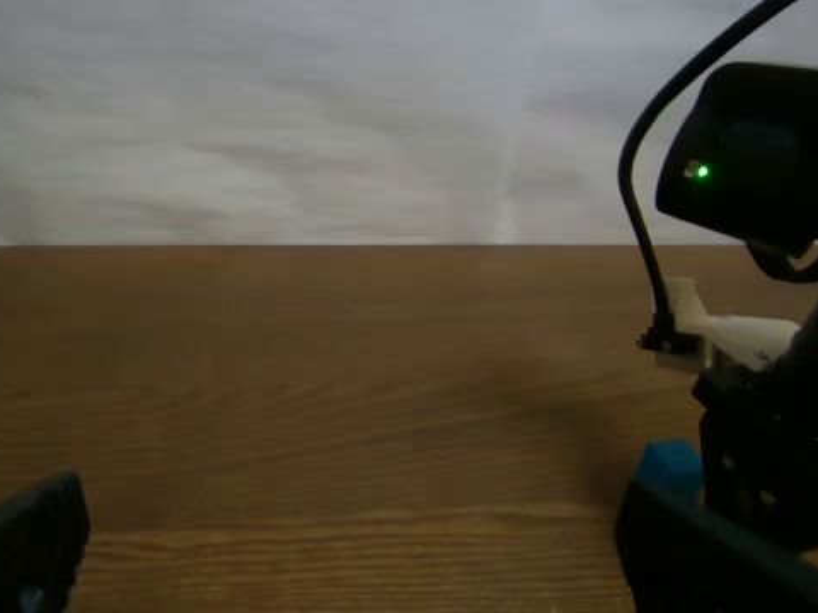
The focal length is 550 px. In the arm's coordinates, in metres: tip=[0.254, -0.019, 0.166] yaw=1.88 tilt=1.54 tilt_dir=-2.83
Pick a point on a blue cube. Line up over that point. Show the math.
Blue cube: pixel (668, 469)
Spot straight below the gripper: below the picture
Gap right in the picture: about 0.185 m
Gap up in the picture: about 0.180 m
Picture right, in the arm's axes = (cos(yaw), sin(yaw)) = (cos(1.88), sin(1.88)) = (-0.304, 0.953)
Picture up, in the arm's axes = (-sin(yaw), cos(yaw)) = (-0.953, -0.304)
Move = gap right * picture right + gap up * picture up = 0.185 * (-0.304, 0.953) + 0.180 * (-0.953, -0.304) = (-0.228, 0.122) m
Goal = tip + move = (0.254, -0.019) + (-0.228, 0.122) = (0.026, 0.103) m
Distance to move = sqrt((-0.228)^2 + 0.122^2) = 0.259 m
Lined up before moving (within 0.02 m)? 0.259 >= 0.02, so no
